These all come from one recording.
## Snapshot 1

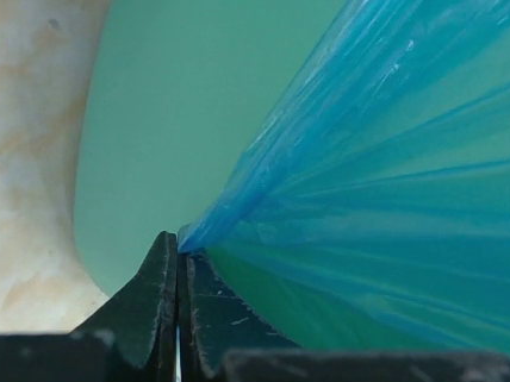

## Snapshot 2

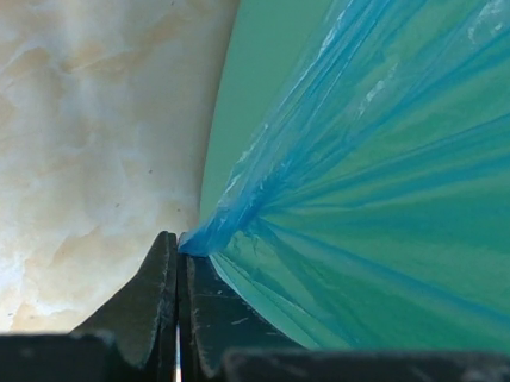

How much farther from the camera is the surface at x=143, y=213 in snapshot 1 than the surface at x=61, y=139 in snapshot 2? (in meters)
0.053 m
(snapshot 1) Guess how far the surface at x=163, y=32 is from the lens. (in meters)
~0.228 m
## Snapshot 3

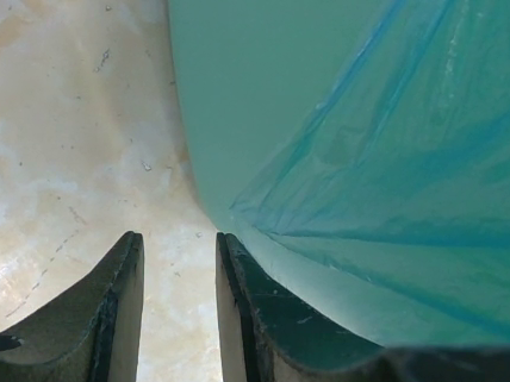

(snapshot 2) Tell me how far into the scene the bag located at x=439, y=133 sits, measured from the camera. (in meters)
~0.225 m
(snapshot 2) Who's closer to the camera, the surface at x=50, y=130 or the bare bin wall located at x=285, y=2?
the surface at x=50, y=130
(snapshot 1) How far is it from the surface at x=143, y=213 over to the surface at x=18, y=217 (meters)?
~0.059 m
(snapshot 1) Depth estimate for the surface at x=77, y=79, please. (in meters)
~0.234 m
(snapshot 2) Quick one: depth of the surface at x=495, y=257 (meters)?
~0.225 m
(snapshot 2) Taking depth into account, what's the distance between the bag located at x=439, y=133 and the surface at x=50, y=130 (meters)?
~0.156 m
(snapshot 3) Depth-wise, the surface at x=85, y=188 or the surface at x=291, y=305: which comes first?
the surface at x=291, y=305
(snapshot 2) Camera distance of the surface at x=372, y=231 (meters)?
~0.216 m
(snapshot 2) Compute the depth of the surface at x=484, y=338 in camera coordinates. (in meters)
~0.216 m
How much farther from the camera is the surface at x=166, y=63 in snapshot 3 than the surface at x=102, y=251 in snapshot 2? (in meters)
0.035 m
